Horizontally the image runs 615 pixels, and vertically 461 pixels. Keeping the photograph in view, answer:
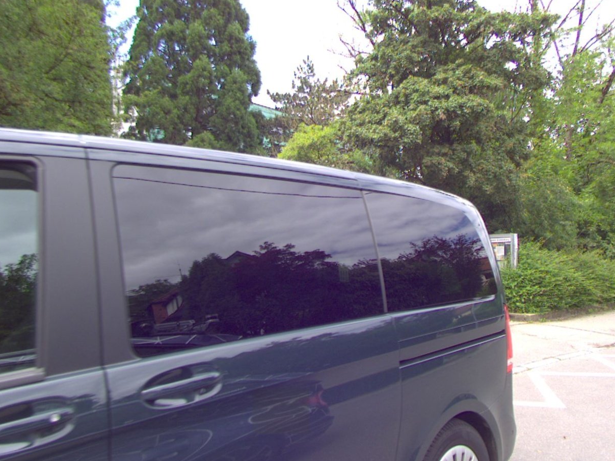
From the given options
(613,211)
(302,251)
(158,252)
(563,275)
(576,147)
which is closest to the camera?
(158,252)

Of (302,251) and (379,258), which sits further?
(379,258)

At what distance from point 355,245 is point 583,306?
484 inches

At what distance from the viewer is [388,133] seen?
11.6 meters

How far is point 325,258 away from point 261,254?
344 mm

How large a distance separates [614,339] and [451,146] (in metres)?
5.17

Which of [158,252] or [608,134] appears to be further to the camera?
[608,134]

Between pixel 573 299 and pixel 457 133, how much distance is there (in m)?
4.89

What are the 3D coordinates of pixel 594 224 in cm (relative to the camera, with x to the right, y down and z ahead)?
(846, -17, 1493)

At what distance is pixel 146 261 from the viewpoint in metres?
1.55

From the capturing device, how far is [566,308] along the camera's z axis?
11.8 m

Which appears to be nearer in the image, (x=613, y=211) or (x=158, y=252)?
(x=158, y=252)

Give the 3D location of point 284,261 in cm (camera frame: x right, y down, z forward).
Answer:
(-10, 12, 201)

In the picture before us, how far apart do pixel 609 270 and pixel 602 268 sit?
395 millimetres

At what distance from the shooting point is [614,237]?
15027mm

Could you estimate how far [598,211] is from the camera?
51.1 ft

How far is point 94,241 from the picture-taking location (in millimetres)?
1351

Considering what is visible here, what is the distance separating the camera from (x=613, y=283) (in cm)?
1333

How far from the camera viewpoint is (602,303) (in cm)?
1237

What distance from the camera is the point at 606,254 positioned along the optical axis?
14.8 meters

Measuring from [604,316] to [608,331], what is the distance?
224 cm

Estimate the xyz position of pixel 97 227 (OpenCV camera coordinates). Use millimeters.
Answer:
(-604, -6, 1452)

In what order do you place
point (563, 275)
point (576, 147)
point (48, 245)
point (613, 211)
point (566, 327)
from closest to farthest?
1. point (48, 245)
2. point (566, 327)
3. point (563, 275)
4. point (613, 211)
5. point (576, 147)
